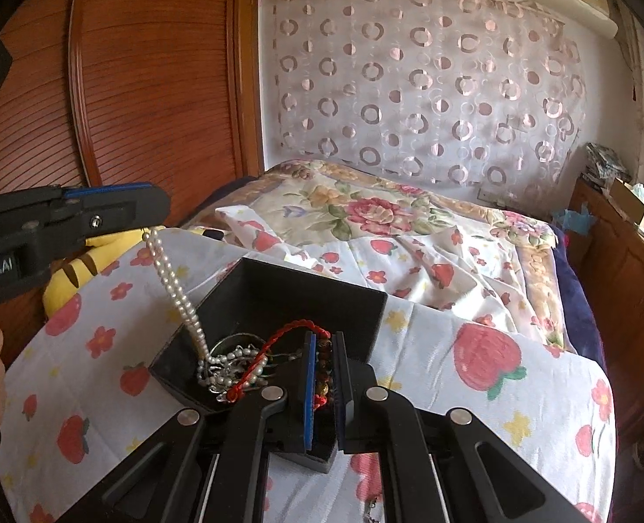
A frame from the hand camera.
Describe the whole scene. A black gripper reaches over an open black box holding jewellery, including a string of pearl-like beads and a red cord. The box rests on white fabric printed with strawberries and flowers, with a floral cover behind it. A patterned curtain hangs at the back, and wooden furniture stands at the sides.
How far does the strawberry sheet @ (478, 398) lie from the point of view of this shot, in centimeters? 17.4 cm
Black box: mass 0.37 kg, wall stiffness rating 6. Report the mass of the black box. The mass of the black box is 0.37 kg.
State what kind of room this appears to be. It appears to be a bedroom, with a bed filling much of the view.
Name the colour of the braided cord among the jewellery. The braided cord is red.
